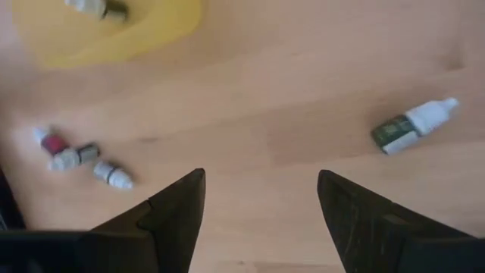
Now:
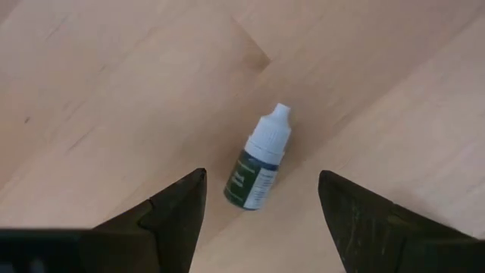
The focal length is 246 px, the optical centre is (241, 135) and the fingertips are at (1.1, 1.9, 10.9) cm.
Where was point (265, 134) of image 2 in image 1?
[429, 112]
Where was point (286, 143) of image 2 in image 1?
[439, 124]
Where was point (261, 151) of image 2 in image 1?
[419, 120]
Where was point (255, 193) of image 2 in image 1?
[396, 143]
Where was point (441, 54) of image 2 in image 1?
out of view
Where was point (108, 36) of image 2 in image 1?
out of view
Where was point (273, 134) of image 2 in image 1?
[435, 115]
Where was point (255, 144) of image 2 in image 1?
[416, 114]
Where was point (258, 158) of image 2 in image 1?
[414, 123]
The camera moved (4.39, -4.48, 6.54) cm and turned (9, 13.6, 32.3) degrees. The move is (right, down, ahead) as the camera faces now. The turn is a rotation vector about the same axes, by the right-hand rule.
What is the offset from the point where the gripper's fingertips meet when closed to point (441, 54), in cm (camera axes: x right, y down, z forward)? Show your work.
In image 1: out of view, so can't triangulate
Depth: about 11.8 cm
Right of the camera = (x - centre x) * depth / focal length = (441 - 241) * 11.8 / 246 = 9.6 cm
Down from the camera = (y - centre y) * depth / focal length = (54 - 135) * 11.8 / 246 = -3.9 cm
Offset = (right, down, depth) - fingertips = (9.6, -3.9, 11.8) - (1.1, 1.9, 10.9) = (8.5, -5.8, 0.9) cm
Between the fingers? no
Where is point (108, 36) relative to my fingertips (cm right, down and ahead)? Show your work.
In image 1: out of view, so can't triangulate
Depth: about 11.7 cm
Right of the camera = (x - centre x) * depth / focal length = (108 - 241) * 11.7 / 246 = -6.3 cm
Down from the camera = (y - centre y) * depth / focal length = (36 - 135) * 11.7 / 246 = -4.7 cm
Offset = (right, down, depth) - fingertips = (-6.3, -4.7, 11.7) - (1.1, 1.9, 10.9) = (-7.4, -6.6, 0.8) cm
Between the fingers? no
